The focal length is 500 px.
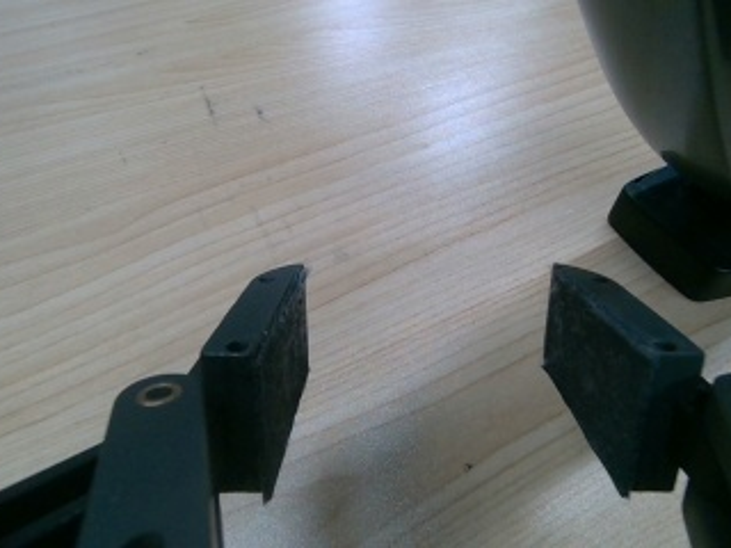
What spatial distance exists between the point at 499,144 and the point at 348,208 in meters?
0.07

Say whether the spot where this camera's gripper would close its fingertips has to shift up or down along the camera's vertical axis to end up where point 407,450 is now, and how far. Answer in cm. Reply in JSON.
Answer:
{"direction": "down", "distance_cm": 3.9}

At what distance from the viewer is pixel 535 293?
160mm

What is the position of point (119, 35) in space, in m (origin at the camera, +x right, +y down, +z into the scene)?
(-0.146, -0.142, 0.296)

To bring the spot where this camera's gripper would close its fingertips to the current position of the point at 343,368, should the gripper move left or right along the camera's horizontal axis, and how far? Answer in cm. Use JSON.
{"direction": "left", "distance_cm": 1.9}

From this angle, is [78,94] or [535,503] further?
[78,94]

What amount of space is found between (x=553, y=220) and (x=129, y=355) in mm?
151

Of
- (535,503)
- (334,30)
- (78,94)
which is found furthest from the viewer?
(334,30)

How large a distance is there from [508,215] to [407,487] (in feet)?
0.34

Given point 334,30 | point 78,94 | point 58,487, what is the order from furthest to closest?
point 334,30, point 78,94, point 58,487

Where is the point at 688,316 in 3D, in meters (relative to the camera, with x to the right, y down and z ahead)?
(0.101, 0.013, 0.151)

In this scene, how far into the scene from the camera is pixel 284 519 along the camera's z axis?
12.1 cm

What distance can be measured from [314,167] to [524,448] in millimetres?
135

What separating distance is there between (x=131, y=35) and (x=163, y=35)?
2.0 centimetres

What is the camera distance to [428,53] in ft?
0.86

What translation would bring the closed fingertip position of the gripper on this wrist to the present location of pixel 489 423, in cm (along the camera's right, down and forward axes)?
(2.1, 3.3, 2.0)

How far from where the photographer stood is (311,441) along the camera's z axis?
5.25 inches

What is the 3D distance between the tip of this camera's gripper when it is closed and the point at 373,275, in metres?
0.06

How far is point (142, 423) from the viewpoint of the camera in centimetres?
6.2

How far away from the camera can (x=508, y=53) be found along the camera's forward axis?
26.0 cm

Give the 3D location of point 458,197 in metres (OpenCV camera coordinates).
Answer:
(0.036, -0.029, 0.191)

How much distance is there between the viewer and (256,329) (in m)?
0.08

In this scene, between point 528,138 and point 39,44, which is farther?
point 39,44

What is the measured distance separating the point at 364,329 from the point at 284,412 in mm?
72

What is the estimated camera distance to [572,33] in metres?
0.27

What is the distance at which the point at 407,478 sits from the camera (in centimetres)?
12.6

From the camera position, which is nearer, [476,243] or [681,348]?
[681,348]
